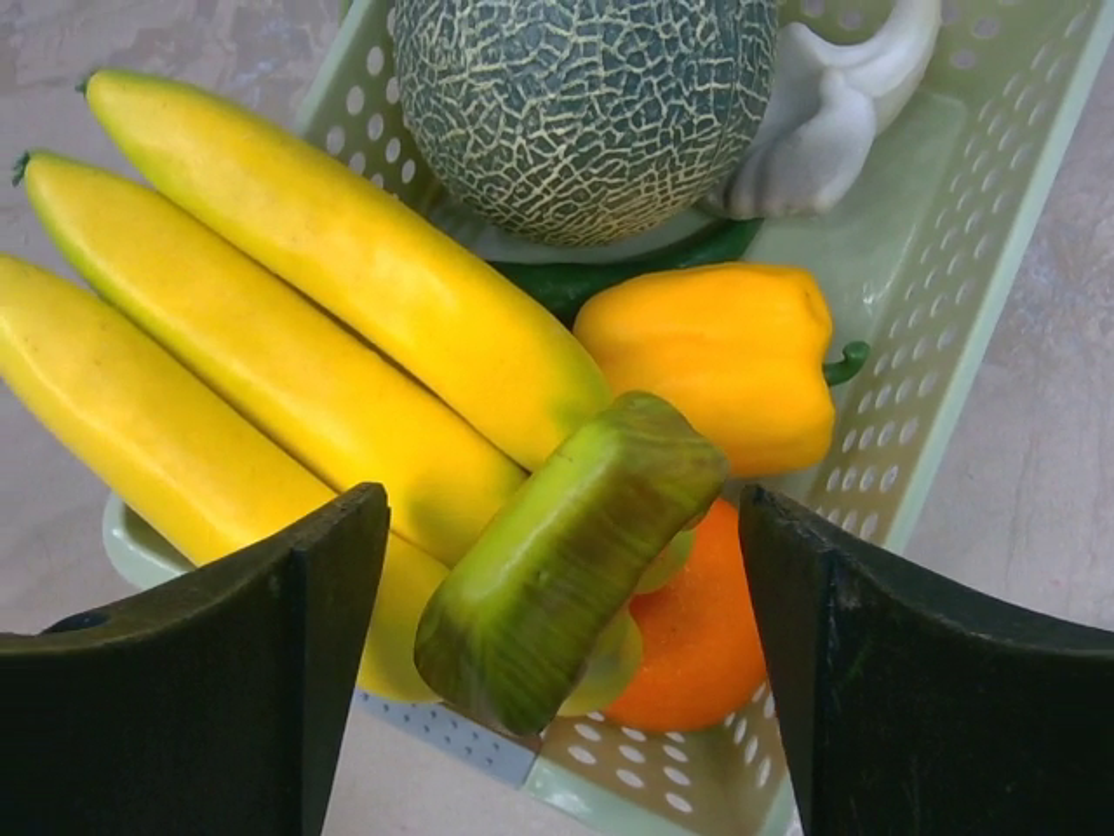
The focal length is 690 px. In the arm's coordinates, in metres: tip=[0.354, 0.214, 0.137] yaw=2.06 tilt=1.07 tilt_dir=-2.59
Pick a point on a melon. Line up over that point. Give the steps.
Melon: at (583, 103)
Going straight down, the gripper lands at: (605, 520)
Offset right in the image ≈ 0.005 m (measured in the arm's xy plane; from this camera angle, the point appears left of the landing spot)
Offset up in the image ≈ 0.101 m
Image right, in the arm's axes = (cos(yaw), sin(yaw)) = (cos(2.06), sin(2.06)) = (-0.470, 0.883)
Image up, in the arm's axes = (-sin(yaw), cos(yaw)) = (-0.883, -0.470)
Move = offset right · image right + offset up · image up = 0.005 · (-0.470, 0.883) + 0.101 · (-0.883, -0.470) = (-0.092, -0.043) m
Target = tip + move = (0.354, 0.214) + (-0.092, -0.043) = (0.262, 0.171) m
Length of the move = √((-0.092)² + (-0.043)²) = 0.102 m
Lined up before moving (within 0.02 m)? 0.102 ≥ 0.02, so no
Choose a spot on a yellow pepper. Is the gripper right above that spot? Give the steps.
Yellow pepper: at (714, 357)
Going straight down, the gripper lands at: (605, 520)
Offset right in the image ≈ 0.038 m
Offset up in the image ≈ 0.044 m
Image right, in the arm's axes = (cos(yaw), sin(yaw)) = (cos(2.06), sin(2.06)) = (-0.470, 0.883)
Image up, in the arm's axes = (-sin(yaw), cos(yaw)) = (-0.883, -0.470)
Move = offset right · image right + offset up · image up = 0.038 · (-0.470, 0.883) + 0.044 · (-0.883, -0.470) = (-0.057, 0.013) m
Target = tip + move = (0.354, 0.214) + (-0.057, 0.013) = (0.297, 0.227) m
Length of the move = √((-0.057)² + 0.013²) = 0.058 m
Lined up (within 0.02 m)? 0.058 ≥ 0.02, so no
